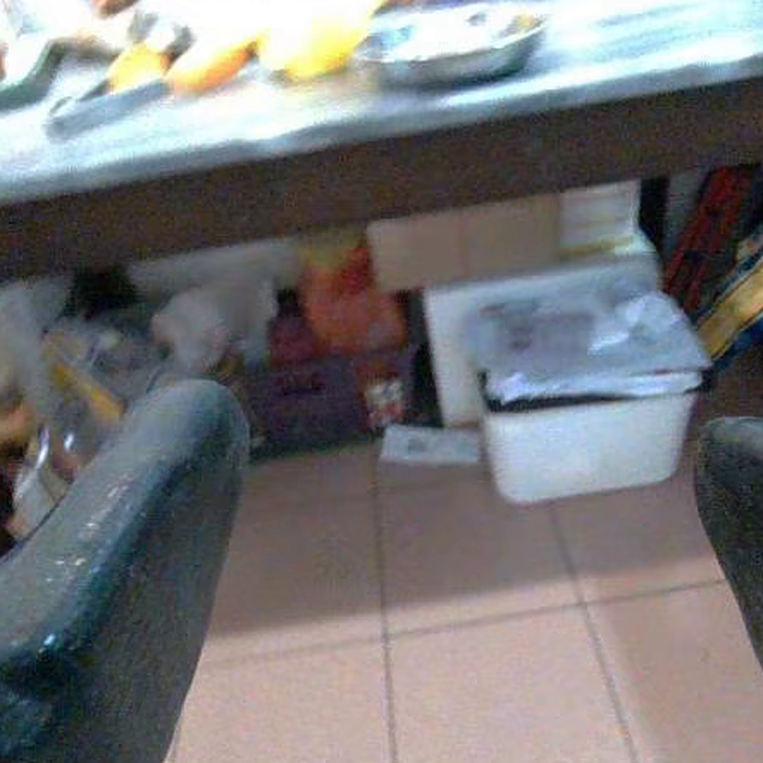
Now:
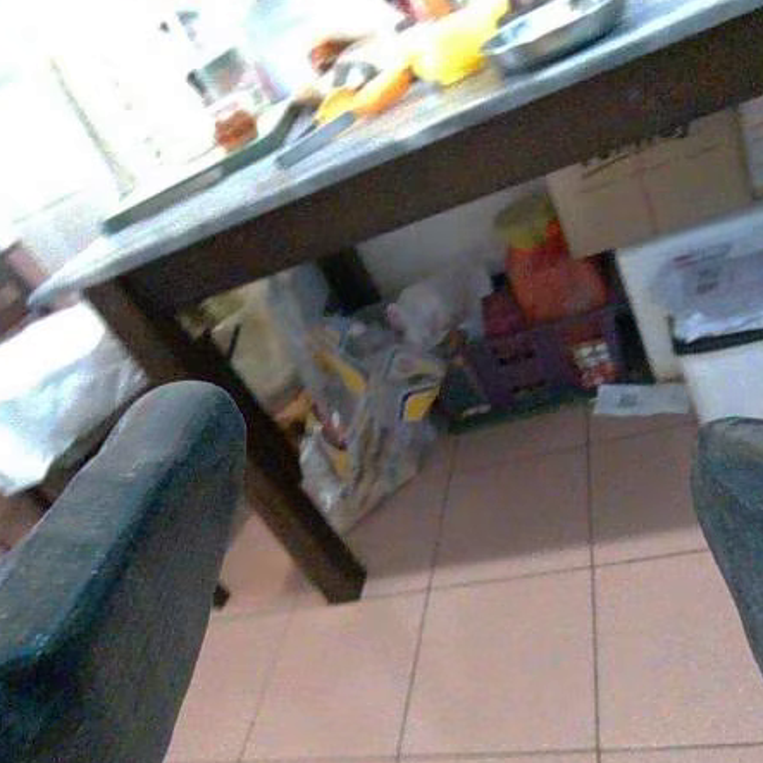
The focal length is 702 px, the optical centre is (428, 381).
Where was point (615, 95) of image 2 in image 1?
[515, 143]
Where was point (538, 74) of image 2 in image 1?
[432, 99]
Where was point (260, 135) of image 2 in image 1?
[10, 76]
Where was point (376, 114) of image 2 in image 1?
[196, 93]
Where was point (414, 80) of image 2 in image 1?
[250, 60]
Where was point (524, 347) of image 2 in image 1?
[313, 378]
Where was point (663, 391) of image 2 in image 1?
[453, 439]
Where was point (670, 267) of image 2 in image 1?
[480, 316]
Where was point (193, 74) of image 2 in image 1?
out of view
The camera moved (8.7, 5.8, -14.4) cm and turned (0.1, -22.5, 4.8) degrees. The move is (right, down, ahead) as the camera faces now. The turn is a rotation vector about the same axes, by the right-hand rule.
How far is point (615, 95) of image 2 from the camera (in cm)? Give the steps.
Match in image 1: (515, 143)
Lens distortion: small
Corrected for the turn = (515, 143) rotated by (-0.1, 22.5, -4.8) degrees = (801, 93)
Shift in x = 801 - 615 = 186 px
Pixels from centre = 801 - 428 = 373 px
Depth = (focal length * move right - pixels from centre * move ahead) / shift = (702 * 8.7 - 373 * (-14.4)) / 186 = (6107.4 - (-5371.2)) / 186 = 11478.6 / 186 = 61.7 cm
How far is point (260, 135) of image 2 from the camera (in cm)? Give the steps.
Match in image 1: (10, 76)
Lens distortion: small
Corrected for the turn = (10, 76) rotated by (-0.1, 22.5, -4.8) degrees = (306, 140)
Shift in x = 306 - 260 = 46 px
Pixels from centre = 306 - 428 = -122 px
Depth = (focal length * move right - pixels from centre * move ahead) / shift = (702 * 8.7 - (-122) * (-14.4)) / 46 = (6107.4 - 1756.8) / 46 = 4350.6 / 46 = 94.6 cm
